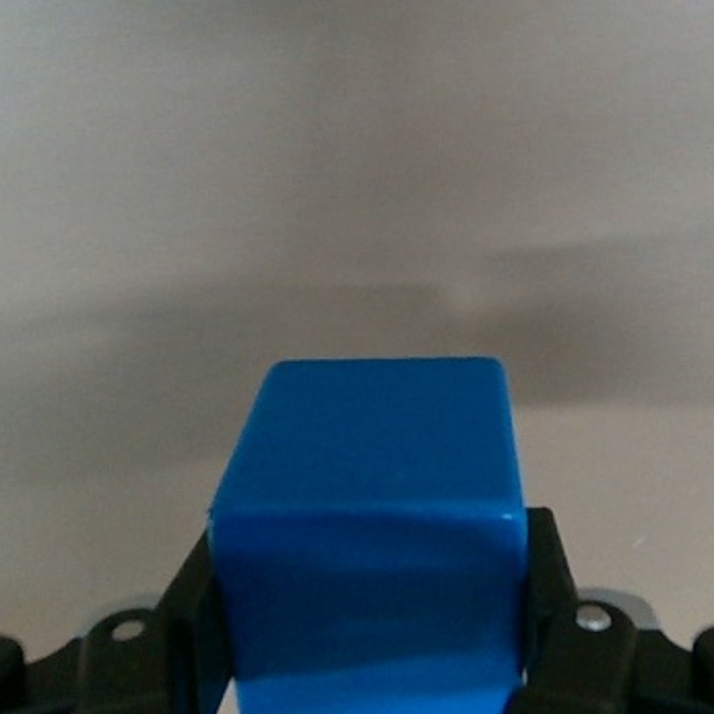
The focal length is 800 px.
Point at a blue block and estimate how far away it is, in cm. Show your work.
Position in the image: (368, 518)
Endpoints: (211, 547), (525, 547)
Size in pixels = 525 - 211 = 314 px
Actual size: about 5.0 cm
Distance from the camera = focal length * actual size / size in pixels = 800 * 5.0 / 314 = 12.7 cm
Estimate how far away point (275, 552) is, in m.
0.13
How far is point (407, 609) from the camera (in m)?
0.13
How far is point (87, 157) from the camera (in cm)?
21.0
